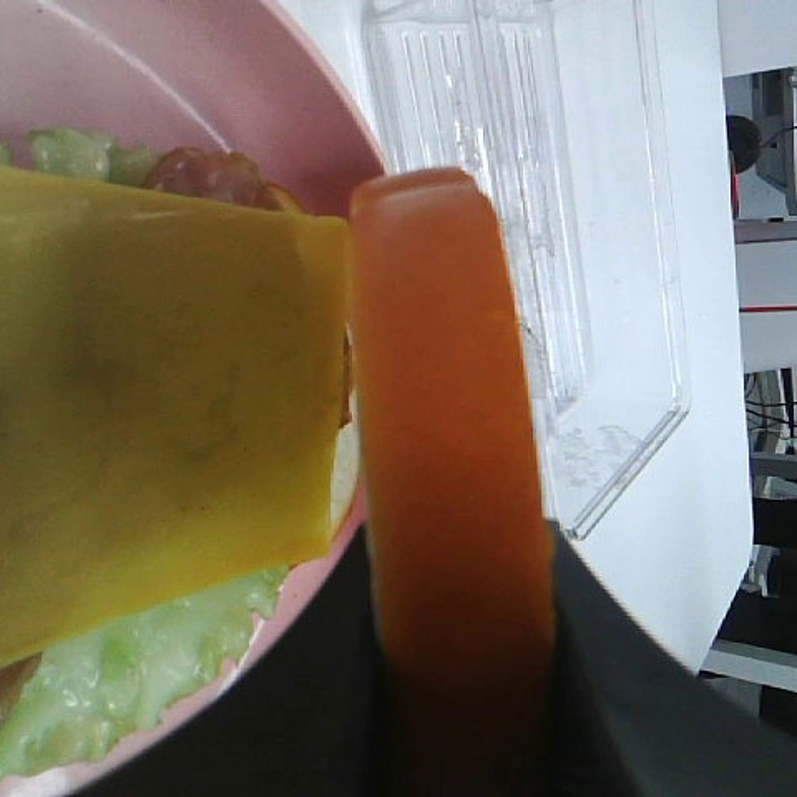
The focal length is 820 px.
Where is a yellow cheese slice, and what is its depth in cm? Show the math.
Pixel: (136, 352)
Edge pixels: (137, 190), (137, 610)
Span in pixels = 610 − 190 = 420 px
Real span ≈ 7.9 cm
Distance = focal length × real span ÷ span in pixels = 820 × 7.9 ÷ 420 = 15.4 cm
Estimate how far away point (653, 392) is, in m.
0.383
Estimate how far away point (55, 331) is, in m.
0.143
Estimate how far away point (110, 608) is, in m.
0.150
